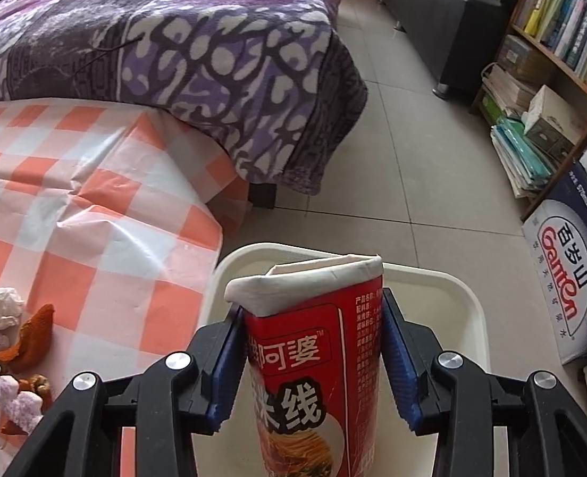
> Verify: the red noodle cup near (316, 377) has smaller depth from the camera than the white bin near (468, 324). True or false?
True.
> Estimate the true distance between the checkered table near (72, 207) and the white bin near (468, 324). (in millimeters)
I get 370 millimeters.
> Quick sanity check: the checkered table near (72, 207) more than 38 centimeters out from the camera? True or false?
False.
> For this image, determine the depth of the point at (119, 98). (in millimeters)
Approximately 382 millimeters.
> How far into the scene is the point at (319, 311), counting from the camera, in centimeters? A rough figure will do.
Depth: 9 centimeters.
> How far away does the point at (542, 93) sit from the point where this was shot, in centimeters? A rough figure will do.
It's 58 centimeters away.
